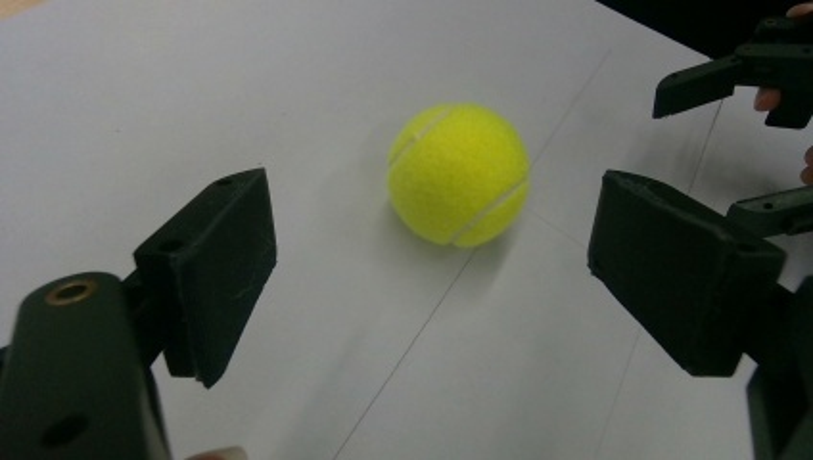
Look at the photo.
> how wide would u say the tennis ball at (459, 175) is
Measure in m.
around 0.062 metres
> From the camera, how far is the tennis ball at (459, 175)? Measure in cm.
around 16.9 centimetres
